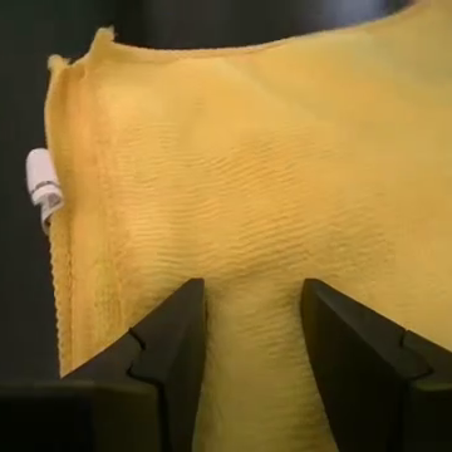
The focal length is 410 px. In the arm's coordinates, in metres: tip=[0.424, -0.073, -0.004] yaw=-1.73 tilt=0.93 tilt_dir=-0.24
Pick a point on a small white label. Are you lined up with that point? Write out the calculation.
Small white label: at (40, 170)
Going straight down, the gripper lands at: (255, 301)
Offset right in the image ≈ -0.062 m
Offset up in the image ≈ 0.034 m
Image right, in the arm's axes = (cos(yaw), sin(yaw)) = (cos(-1.73), sin(-1.73)) = (-0.159, -0.987)
Image up, in the arm's axes = (-sin(yaw), cos(yaw)) = (0.987, -0.159)
Move = offset right × image right + offset up × image up = -0.062 × (-0.159, -0.987) + 0.034 × (0.987, -0.159) = (0.043, 0.056) m
Target = tip + move = (0.424, -0.073) + (0.043, 0.056) = (0.467, -0.017) m
Length of the move = √(0.043² + 0.056²) = 0.071 m
Lined up (within 0.02 m)? 0.071 ≥ 0.02, so no
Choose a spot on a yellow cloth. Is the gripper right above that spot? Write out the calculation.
Yellow cloth: at (378, 157)
Going straight down, the gripper lands at: (255, 301)
Offset right in the image ≈ 0.038 m
Offset up in the image ≈ 0.045 m
Image right, in the arm's axes = (cos(yaw), sin(yaw)) = (cos(-1.73), sin(-1.73)) = (-0.159, -0.987)
Image up, in the arm's axes = (-sin(yaw), cos(yaw)) = (0.987, -0.159)
Move = offset right × image right + offset up × image up = 0.038 × (-0.159, -0.987) + 0.045 × (0.987, -0.159) = (0.038, -0.045) m
Target = tip + move = (0.424, -0.073) + (0.038, -0.045) = (0.462, -0.118) m
Length of the move = √(0.038² + (-0.045)²) = 0.059 m
Lined up (within 0.02 m)? 0.059 ≥ 0.02, so no
